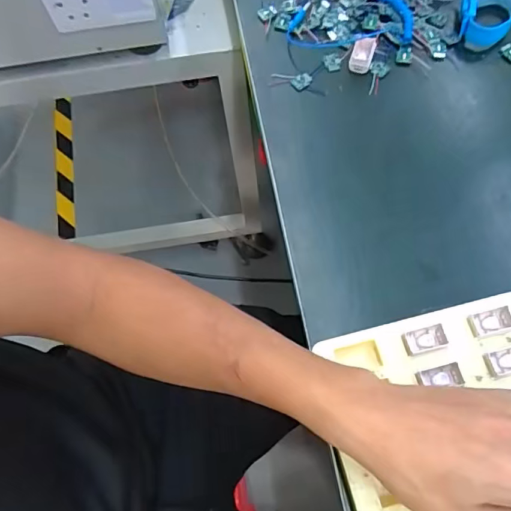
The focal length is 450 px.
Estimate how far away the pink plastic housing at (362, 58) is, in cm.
47.2
